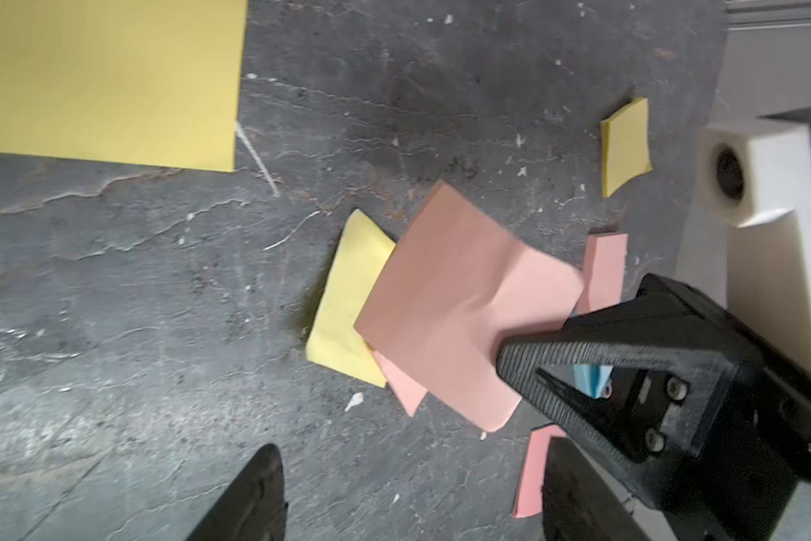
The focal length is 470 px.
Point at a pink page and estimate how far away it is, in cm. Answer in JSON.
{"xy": [466, 289], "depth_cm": 17.4}
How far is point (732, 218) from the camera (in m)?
0.164
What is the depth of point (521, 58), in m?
0.334
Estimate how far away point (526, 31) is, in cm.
33.5
